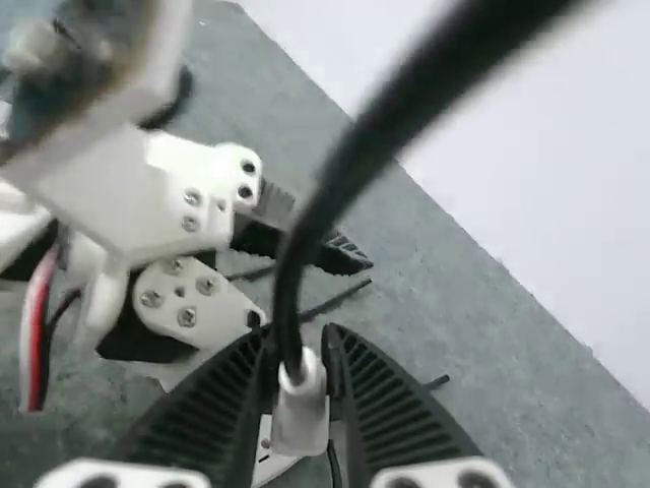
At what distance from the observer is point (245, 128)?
48.8 centimetres

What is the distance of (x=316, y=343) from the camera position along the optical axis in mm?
334

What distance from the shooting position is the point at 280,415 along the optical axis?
0.105m

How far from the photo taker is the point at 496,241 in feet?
1.704

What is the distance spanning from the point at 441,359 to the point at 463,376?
2.2 cm

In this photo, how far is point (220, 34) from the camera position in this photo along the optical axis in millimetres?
617

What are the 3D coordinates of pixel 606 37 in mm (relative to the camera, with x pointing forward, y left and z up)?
(403, -239, 183)

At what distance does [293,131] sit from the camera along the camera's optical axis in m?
0.526

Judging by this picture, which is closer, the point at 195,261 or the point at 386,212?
the point at 195,261

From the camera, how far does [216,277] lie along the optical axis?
130mm

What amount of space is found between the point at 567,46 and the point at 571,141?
8.7 centimetres

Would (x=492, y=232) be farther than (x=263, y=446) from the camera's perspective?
Yes

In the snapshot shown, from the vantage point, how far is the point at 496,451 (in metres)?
0.339

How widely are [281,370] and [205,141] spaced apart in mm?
377

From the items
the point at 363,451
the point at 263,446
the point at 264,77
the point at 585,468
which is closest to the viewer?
the point at 363,451

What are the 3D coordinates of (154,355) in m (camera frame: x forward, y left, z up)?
(0.132, 0.052, -0.032)

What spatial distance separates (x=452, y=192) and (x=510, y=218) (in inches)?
2.89

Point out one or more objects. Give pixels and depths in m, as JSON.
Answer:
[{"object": "white plug", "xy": [298, 402], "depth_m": 0.103}]
